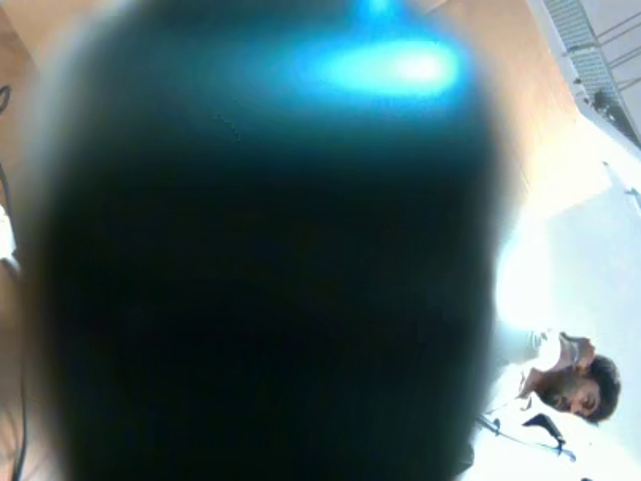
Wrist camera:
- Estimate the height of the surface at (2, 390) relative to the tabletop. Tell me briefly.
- The surface at (2, 390) is 0.0 cm above the tabletop.
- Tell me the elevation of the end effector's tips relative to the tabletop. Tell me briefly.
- The tool tip's height over the tabletop is 32.7 cm.
